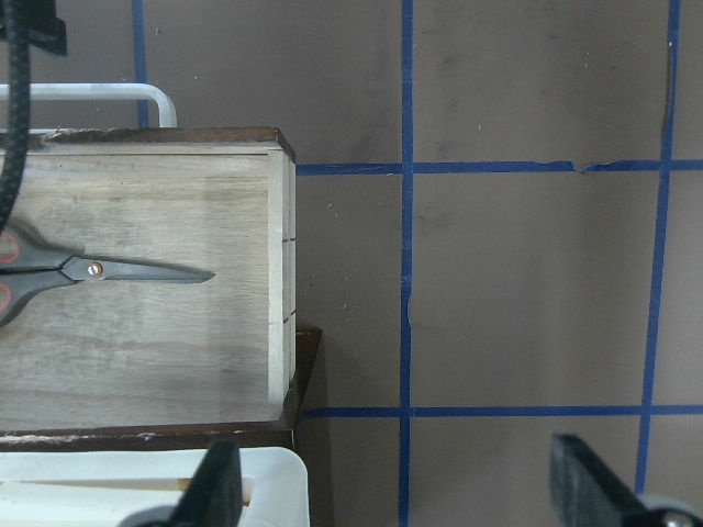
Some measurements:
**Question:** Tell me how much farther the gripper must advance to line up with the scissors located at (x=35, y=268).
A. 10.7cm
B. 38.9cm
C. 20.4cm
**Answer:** C.

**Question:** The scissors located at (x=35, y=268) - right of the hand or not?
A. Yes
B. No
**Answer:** B.

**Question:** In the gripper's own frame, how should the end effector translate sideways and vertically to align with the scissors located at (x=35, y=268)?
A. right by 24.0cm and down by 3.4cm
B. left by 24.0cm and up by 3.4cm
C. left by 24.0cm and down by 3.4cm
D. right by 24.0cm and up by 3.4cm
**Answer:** B.

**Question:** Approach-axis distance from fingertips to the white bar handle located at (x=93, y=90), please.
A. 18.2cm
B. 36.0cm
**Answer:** A.

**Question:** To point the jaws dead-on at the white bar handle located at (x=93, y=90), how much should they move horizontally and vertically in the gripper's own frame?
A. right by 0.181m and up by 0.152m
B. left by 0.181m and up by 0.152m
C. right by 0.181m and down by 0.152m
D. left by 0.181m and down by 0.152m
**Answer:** B.

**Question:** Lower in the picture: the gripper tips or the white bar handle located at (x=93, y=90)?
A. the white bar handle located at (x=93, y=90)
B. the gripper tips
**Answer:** B.

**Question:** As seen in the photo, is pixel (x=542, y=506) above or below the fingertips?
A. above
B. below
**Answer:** B.

